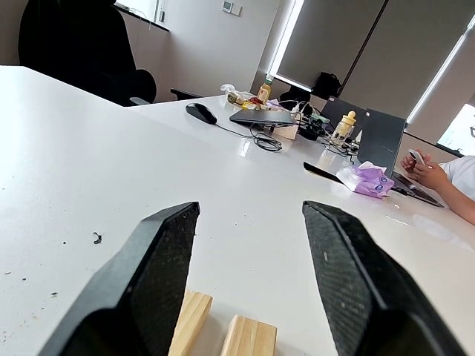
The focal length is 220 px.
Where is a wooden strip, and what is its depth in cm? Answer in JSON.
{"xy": [251, 337], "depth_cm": 15.7}
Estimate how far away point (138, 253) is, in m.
0.060
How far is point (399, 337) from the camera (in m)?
0.048
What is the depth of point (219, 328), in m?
0.175
